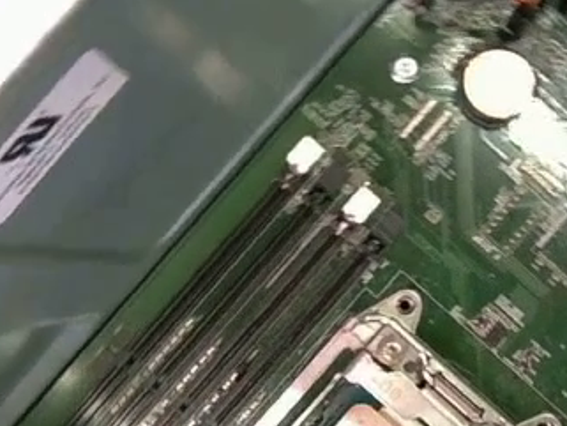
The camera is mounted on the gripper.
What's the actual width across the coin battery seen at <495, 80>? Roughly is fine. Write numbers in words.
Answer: Two centimetres.
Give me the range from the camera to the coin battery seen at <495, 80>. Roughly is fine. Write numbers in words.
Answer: Twenty centimetres.
